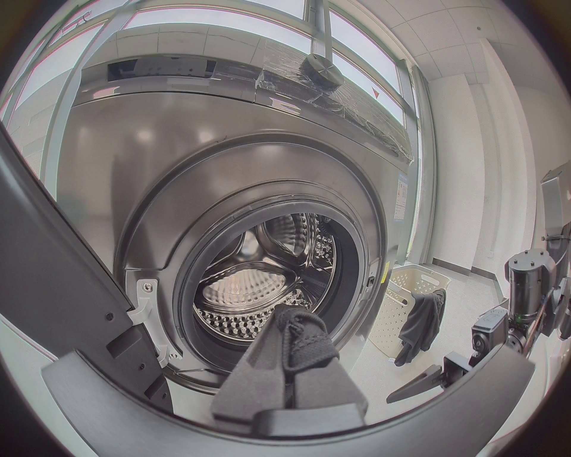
Question: Between point (x=367, y=103) and point (x=282, y=148), which is further from where the shot was taken? Reply in plain English.
Answer: My answer is point (x=367, y=103).

Question: need distance point (x=282, y=148) to point (x=319, y=278)
(in centimetres) Reply in plain English.
Answer: roughly 42.0 cm

Question: Taking 68 cm as the threshold, is point (x=339, y=329) beyond it from the camera?
Answer: No

